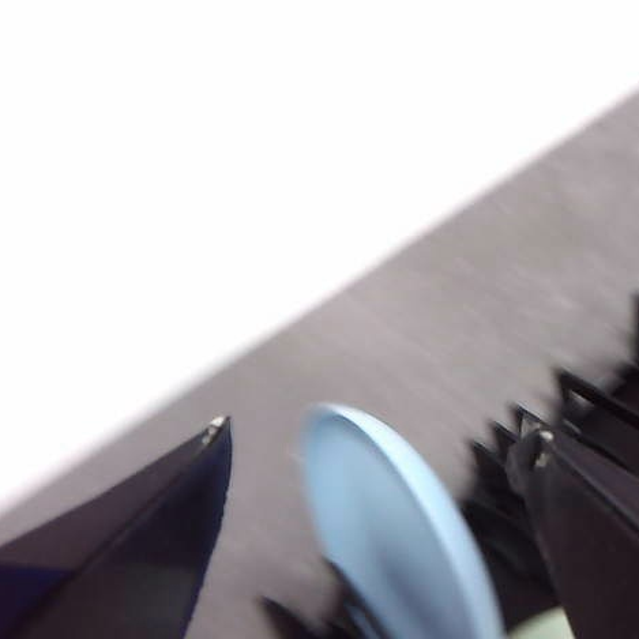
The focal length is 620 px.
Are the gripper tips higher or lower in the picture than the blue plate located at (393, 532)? higher
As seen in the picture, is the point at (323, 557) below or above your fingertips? below
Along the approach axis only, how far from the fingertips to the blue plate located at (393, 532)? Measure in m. 0.222
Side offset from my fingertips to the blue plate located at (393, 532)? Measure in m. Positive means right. 0.012
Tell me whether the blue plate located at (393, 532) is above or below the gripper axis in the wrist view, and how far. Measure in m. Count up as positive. -0.211
